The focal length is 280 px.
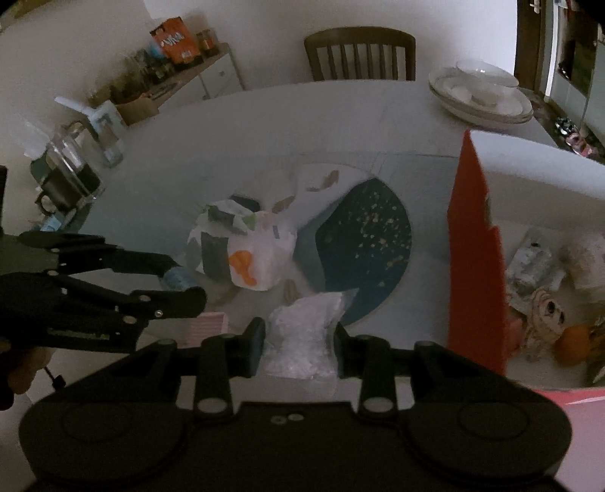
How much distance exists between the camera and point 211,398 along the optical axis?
57 mm

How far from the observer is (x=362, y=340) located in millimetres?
96

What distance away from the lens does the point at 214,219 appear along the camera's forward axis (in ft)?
0.84

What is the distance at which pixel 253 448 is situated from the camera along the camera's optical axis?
45 mm

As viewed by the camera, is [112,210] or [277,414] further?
[112,210]

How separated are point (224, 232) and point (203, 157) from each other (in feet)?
0.89

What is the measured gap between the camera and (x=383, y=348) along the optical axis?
8.7 centimetres

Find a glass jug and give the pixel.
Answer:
[70, 170]

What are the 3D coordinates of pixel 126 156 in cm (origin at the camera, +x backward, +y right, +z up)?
(-49.9, -40.2, 23.5)

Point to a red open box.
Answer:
(477, 265)

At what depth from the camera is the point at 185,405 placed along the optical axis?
22.2 centimetres

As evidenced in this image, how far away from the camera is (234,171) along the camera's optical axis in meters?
0.41

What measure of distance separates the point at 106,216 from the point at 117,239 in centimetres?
8.3

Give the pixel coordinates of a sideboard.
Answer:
(170, 83)

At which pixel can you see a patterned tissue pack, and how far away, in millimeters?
(246, 246), 255 millimeters

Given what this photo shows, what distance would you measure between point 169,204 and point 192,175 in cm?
6.9

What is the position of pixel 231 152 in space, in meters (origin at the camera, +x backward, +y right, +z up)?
(-0.446, -0.131, 0.188)

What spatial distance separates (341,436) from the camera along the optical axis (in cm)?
4.8

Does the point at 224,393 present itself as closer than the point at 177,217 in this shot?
Yes

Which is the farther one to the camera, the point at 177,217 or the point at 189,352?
the point at 177,217

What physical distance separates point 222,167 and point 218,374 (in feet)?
1.36
